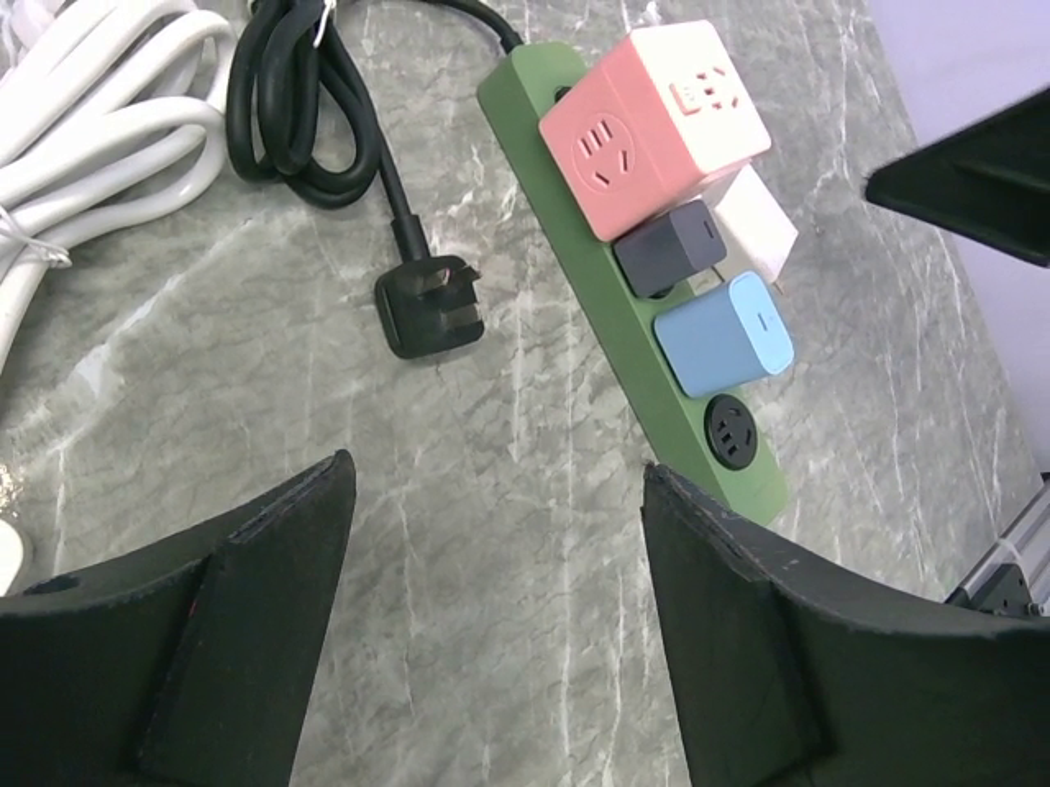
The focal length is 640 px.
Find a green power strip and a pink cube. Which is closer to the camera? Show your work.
Green power strip: pixel (515, 97), depth ≈ 28.4 cm
Pink cube: pixel (661, 118), depth ≈ 23.2 cm
Compare the depths: 23.2 < 28.4
Closer to the camera: pink cube
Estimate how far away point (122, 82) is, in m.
0.17
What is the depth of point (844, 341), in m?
0.45
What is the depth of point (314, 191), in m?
0.23
